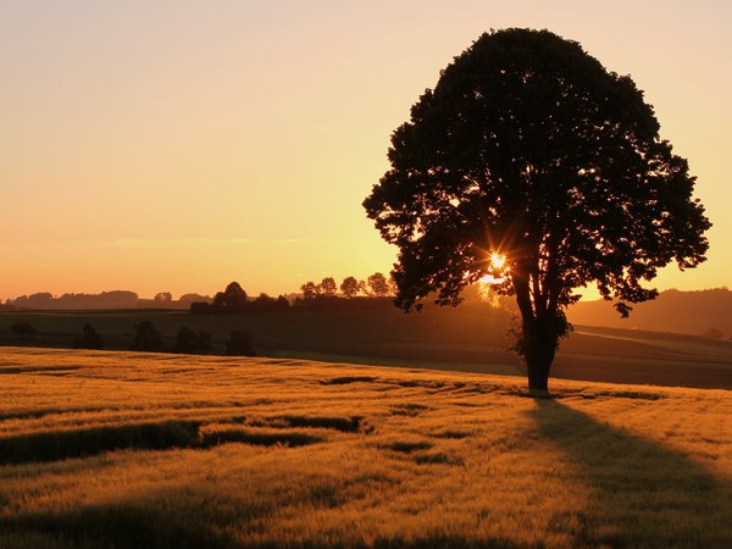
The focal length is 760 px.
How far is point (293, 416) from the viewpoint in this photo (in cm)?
2162

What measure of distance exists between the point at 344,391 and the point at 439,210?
11065 millimetres

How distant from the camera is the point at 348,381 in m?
42.7

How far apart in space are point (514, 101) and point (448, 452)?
23702 millimetres

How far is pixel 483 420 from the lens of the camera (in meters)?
23.7

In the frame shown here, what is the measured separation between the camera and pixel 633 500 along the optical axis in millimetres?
11859

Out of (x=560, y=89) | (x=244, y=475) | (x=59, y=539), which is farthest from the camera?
(x=560, y=89)

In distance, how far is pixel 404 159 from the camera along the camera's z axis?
130 ft

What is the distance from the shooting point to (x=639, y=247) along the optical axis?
38.4 metres

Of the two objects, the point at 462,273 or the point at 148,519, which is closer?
the point at 148,519

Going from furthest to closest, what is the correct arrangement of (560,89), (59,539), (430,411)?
(560,89) → (430,411) → (59,539)

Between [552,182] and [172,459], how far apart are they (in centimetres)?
2620

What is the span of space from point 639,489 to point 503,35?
29.9 meters

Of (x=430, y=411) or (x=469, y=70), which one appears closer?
(x=430, y=411)

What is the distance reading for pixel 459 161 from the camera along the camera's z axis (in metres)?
36.8

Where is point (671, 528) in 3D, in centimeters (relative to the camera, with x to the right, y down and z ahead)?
(399, 332, 993)

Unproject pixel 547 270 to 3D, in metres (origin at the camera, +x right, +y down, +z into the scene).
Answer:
(9.54, -0.22, 40.00)

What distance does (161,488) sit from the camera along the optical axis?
1112 centimetres

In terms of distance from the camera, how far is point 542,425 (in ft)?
75.4

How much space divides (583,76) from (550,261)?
9383 mm

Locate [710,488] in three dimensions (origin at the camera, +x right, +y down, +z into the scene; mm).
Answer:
(6125, 3805, 13500)

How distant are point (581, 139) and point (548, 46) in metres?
4.87

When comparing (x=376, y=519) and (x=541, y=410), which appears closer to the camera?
(x=376, y=519)
